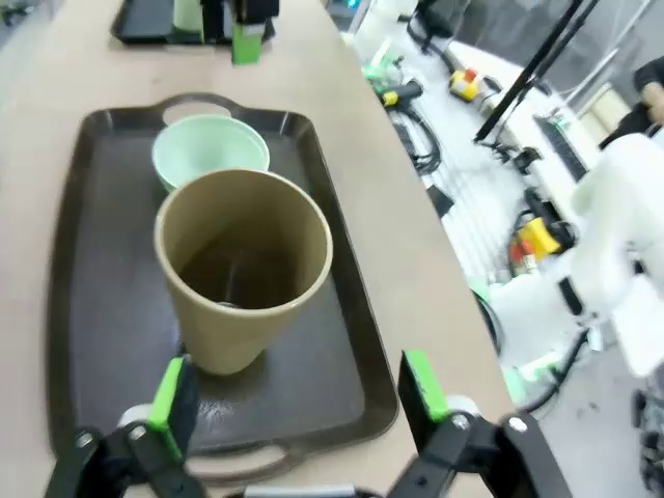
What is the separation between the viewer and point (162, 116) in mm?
403

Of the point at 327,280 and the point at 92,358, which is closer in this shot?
the point at 92,358

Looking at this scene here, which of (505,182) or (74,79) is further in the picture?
(505,182)

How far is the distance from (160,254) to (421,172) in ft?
2.215

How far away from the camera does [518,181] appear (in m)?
0.883

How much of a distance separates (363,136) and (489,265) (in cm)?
35.7

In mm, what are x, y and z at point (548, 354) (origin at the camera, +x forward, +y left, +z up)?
(502, -349, -151)

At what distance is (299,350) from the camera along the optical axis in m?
0.328

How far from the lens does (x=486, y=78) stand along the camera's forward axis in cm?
101.1

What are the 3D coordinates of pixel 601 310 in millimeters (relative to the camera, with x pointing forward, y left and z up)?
(401, -367, -71)

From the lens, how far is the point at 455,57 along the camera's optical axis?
1.084 metres

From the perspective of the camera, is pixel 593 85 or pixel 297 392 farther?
pixel 593 85

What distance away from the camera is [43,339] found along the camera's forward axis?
25.6 cm

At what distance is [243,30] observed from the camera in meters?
0.253

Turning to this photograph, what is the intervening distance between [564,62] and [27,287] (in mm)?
3818

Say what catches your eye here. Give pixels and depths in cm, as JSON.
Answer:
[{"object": "tan cup", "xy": [244, 265], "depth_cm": 28.9}]

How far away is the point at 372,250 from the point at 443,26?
2.275 meters

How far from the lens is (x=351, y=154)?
496 mm
